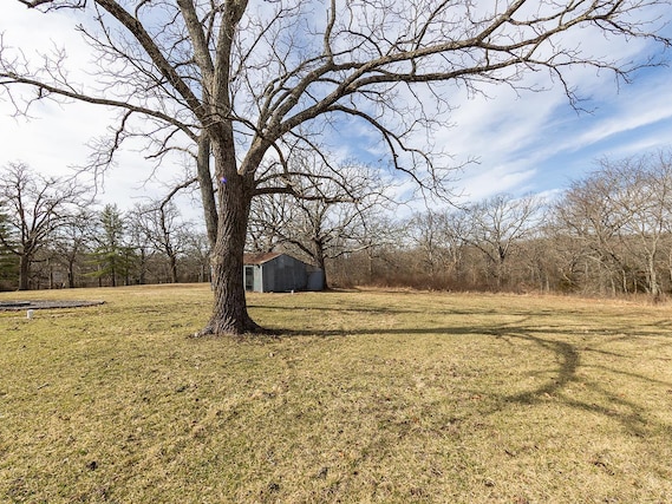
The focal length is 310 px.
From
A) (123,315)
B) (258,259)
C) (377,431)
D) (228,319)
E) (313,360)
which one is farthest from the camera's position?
(258,259)

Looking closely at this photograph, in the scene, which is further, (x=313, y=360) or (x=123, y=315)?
(x=123, y=315)

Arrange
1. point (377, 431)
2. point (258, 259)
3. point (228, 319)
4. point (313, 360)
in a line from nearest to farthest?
1. point (377, 431)
2. point (313, 360)
3. point (228, 319)
4. point (258, 259)

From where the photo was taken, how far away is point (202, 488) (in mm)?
2045

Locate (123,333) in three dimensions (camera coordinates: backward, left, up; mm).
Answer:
(-6033, 4163, -1600)

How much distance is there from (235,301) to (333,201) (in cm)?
274

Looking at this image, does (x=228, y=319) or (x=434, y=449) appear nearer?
(x=434, y=449)

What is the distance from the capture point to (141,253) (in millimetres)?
37326

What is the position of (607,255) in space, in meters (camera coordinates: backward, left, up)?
(-19.88, -17.92, -0.25)

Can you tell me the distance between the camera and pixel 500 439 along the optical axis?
8.74 ft

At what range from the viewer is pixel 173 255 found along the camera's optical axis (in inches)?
1360

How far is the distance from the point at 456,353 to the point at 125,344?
18.7 ft

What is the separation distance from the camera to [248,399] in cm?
339

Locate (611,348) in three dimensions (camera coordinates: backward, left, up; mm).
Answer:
(-5559, -5077, -1790)

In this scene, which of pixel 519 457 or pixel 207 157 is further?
pixel 207 157

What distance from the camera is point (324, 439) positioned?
266cm

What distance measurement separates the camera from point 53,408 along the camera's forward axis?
3.03m

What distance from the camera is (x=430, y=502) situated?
1.96 metres

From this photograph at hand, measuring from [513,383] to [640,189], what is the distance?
2170 centimetres

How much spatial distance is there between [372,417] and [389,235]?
64.0 feet

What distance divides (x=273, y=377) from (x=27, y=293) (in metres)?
20.7

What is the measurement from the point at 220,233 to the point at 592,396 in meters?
6.05

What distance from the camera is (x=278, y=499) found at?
1967 millimetres
